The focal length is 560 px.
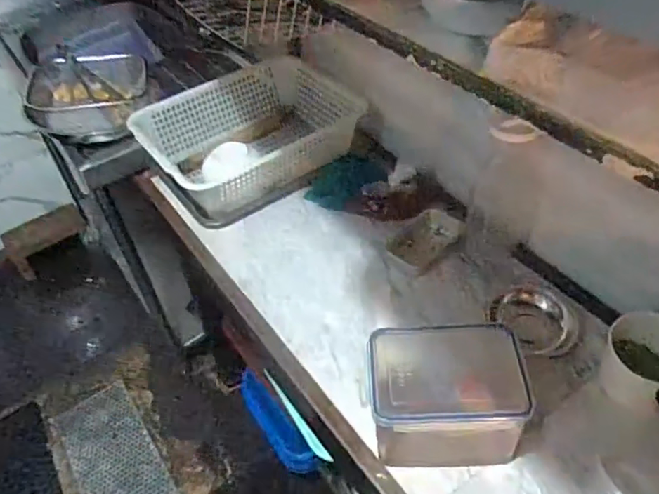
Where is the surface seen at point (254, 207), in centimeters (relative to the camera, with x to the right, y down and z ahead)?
(-14.0, -7.5, 105.6)

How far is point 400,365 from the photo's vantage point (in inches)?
25.35

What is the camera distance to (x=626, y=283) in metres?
0.799

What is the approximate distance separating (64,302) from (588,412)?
1.921m

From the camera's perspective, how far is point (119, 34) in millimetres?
1680

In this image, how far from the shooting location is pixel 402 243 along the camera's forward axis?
0.963 m

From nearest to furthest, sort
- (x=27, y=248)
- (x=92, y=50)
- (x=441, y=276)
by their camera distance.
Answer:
(x=441, y=276) → (x=92, y=50) → (x=27, y=248)

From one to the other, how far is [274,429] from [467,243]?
0.703m

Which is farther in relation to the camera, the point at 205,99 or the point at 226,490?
the point at 226,490

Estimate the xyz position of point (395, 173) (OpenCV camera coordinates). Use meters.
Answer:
(0.119, -0.133, 1.022)

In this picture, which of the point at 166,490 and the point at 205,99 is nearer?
the point at 205,99

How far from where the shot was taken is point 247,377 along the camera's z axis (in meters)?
1.369

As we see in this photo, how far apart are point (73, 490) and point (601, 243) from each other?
1.446 m

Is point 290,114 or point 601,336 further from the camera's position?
point 290,114

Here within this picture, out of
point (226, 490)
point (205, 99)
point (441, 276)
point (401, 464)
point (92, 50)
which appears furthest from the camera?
point (92, 50)

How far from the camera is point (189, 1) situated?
1.027 m

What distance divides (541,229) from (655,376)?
0.255 metres

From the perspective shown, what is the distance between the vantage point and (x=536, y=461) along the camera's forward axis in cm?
69.7

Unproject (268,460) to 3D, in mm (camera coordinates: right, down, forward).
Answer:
(-160, 562, 1479)

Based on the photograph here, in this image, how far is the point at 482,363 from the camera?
0.656 m

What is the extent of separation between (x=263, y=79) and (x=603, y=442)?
3.110ft

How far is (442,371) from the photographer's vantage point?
25.68 inches

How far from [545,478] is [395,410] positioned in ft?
0.731
